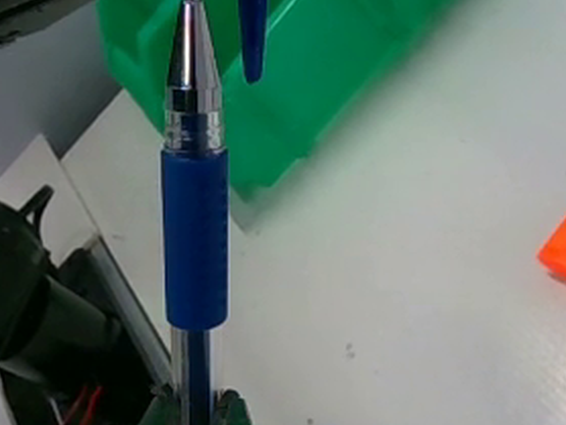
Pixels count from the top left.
With point [198, 137] as zero, what's the depth of point [153, 72]?
[A] 1.617 metres
[B] 0.825 metres
[C] 0.420 metres
Answer:
[C]
Tell which is farther away: point [532, 287] or point [316, 84].
[A] point [316, 84]
[B] point [532, 287]
Answer:
[A]
Point [66, 123] or point [320, 234]: which one is farther away from the camera?
[A] point [66, 123]
[B] point [320, 234]
Answer:
[A]
